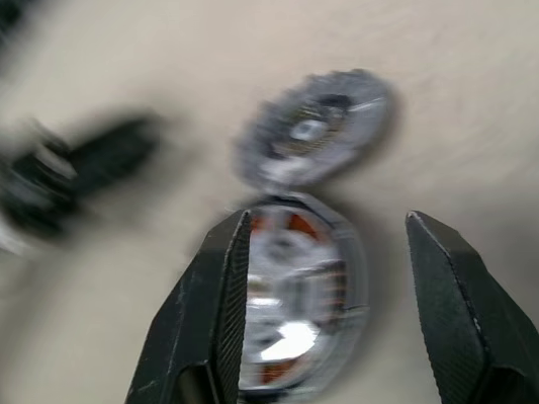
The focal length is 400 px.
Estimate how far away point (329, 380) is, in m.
0.134
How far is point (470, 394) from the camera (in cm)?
6.6
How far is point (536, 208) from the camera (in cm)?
13.6
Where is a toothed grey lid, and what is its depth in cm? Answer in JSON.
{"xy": [303, 136], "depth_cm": 19.1}
